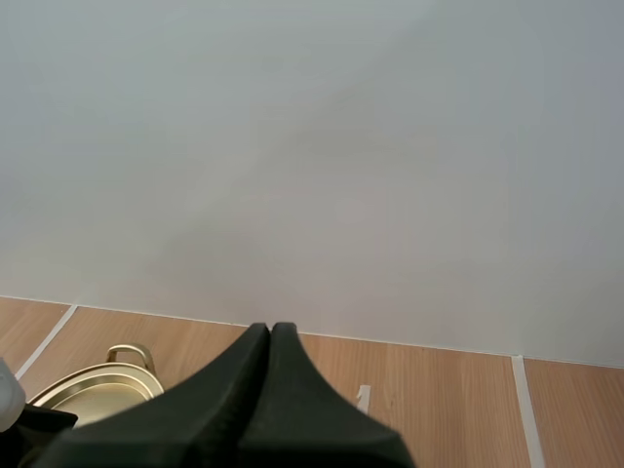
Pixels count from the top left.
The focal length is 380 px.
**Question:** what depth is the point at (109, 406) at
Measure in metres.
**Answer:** ~0.366 meters

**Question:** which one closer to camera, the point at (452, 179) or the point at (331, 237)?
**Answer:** the point at (452, 179)

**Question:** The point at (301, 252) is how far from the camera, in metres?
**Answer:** ~0.384 meters

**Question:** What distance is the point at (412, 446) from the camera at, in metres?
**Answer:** ~0.368 meters

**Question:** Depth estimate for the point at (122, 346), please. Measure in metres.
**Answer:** ~0.393 meters

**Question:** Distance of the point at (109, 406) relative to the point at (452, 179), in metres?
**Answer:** ~0.380 meters

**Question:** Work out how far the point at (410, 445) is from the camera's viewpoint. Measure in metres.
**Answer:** ~0.369 meters

